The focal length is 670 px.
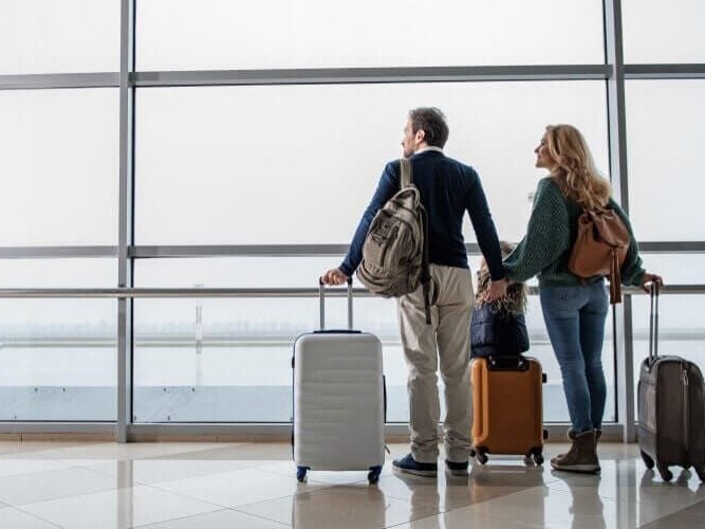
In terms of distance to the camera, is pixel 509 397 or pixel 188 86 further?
pixel 188 86

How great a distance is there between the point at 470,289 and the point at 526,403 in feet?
2.12

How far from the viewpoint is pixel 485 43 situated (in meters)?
3.97

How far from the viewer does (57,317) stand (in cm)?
364

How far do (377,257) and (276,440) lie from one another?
141cm

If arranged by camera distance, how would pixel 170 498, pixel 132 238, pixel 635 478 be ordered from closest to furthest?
pixel 170 498 → pixel 635 478 → pixel 132 238

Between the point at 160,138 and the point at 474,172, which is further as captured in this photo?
the point at 160,138

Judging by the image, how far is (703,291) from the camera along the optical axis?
359 centimetres

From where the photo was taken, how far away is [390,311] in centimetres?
379

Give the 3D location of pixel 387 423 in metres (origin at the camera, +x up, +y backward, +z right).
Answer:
(-0.86, -3.65, 0.18)

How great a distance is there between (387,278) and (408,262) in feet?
0.34

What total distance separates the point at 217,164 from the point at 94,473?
6.05 ft

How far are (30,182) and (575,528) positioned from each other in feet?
10.7

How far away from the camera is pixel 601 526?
7.01 feet

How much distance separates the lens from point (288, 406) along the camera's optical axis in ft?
12.2

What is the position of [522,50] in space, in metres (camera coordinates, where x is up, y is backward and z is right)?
(1.23, -3.97, 0.97)

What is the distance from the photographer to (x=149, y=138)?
3.75 m

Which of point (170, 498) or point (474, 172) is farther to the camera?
point (474, 172)

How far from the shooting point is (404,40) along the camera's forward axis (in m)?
3.95

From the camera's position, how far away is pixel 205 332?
3.70 metres

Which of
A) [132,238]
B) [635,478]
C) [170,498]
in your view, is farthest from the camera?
[132,238]

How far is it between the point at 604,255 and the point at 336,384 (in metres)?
1.22

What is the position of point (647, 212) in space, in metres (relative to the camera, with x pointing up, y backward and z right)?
(0.29, -3.95, 1.64)
